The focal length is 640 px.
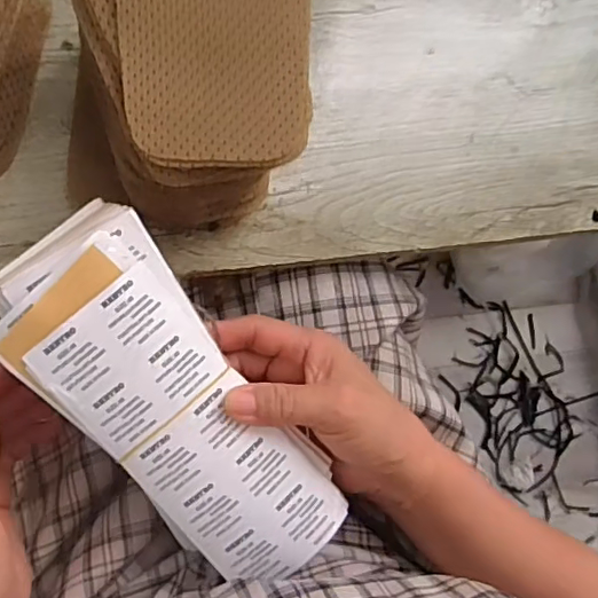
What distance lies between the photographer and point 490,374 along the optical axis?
3.314 ft

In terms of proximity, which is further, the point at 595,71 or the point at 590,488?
the point at 590,488

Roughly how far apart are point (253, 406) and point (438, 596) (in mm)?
122

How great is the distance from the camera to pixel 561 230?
45.8 centimetres

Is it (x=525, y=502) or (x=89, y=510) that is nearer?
(x=89, y=510)

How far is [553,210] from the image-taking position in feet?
1.492

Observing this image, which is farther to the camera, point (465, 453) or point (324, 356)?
point (465, 453)

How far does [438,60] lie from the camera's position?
1.496 ft

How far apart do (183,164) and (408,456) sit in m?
0.190

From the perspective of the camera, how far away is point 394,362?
0.431 meters

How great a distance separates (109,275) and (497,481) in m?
0.835

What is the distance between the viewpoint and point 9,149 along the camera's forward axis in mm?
376

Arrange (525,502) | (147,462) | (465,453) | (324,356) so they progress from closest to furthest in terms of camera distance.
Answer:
1. (147,462)
2. (324,356)
3. (465,453)
4. (525,502)

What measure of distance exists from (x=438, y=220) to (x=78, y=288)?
0.244 metres

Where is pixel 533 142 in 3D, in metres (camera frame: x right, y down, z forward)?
(0.155, -0.102, 0.460)

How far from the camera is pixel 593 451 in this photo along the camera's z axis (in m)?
1.021

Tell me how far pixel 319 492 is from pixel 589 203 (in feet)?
0.908

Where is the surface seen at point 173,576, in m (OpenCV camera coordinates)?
(-0.073, 0.160, 0.345)

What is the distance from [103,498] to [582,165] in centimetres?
38.4

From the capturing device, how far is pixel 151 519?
345mm

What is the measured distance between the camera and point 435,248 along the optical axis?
430 millimetres

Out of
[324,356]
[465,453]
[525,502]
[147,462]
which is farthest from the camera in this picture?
[525,502]

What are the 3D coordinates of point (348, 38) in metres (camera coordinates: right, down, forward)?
(0.029, -0.166, 0.438)
